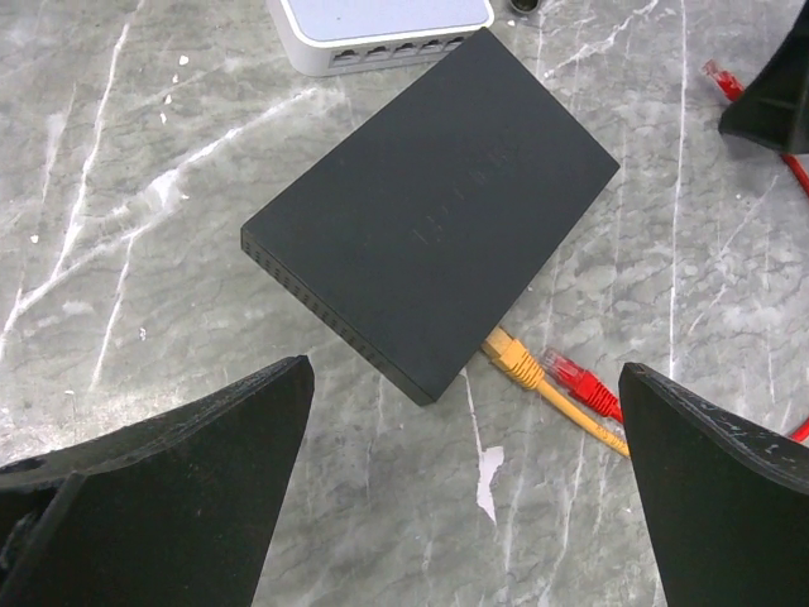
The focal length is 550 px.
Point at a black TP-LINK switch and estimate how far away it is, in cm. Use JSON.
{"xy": [410, 234], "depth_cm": 22.7}
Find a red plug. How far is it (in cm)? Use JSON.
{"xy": [566, 372], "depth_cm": 26.5}
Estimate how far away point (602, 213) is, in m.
0.304
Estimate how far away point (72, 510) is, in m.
0.065
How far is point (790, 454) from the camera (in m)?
0.085
